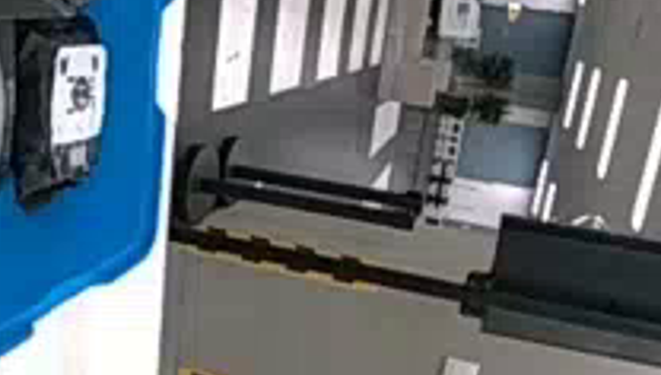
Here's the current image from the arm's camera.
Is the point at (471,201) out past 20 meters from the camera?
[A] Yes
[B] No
[B]
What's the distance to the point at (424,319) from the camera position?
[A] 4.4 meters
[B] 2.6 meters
[B]
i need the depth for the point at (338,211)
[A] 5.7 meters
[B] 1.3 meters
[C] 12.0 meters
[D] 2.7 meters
[D]
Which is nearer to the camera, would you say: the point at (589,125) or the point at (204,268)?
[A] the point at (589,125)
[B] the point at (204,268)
[B]
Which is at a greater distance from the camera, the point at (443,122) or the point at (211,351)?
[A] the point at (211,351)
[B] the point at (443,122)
[B]
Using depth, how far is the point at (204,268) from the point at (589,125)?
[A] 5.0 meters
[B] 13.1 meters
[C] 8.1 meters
[C]
